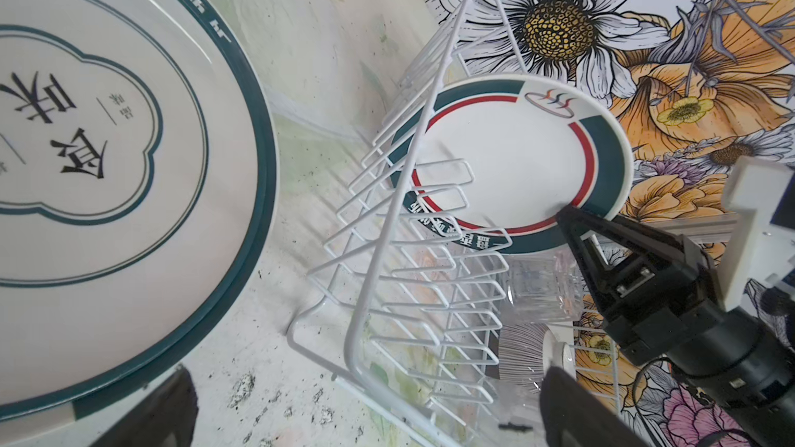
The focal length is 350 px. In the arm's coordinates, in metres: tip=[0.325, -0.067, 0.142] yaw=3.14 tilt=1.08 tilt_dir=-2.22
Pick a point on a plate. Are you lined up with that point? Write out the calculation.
Plate: pixel (541, 142)
Spot straight below the gripper: (170, 359)
Offset right in the image: about 0.199 m
Offset up in the image: about 0.137 m
Image right, in the arm's axes = (cos(yaw), sin(yaw)) = (cos(3.14), sin(3.14)) = (-1.000, 0.002)
Image up, in the arm's axes = (-sin(yaw), cos(yaw)) = (-0.002, -1.000)
Move = offset right * image right + offset up * image up = 0.199 * (-1.000, 0.002) + 0.137 * (-0.002, -1.000) = (-0.199, -0.137) m
Target = tip + move = (0.325, -0.067) + (-0.199, -0.137) = (0.126, -0.204) m
Length of the move = sqrt((-0.199)^2 + (-0.137)^2) = 0.242 m
Lined up (within 0.02 m)? 0.242 >= 0.02, so no
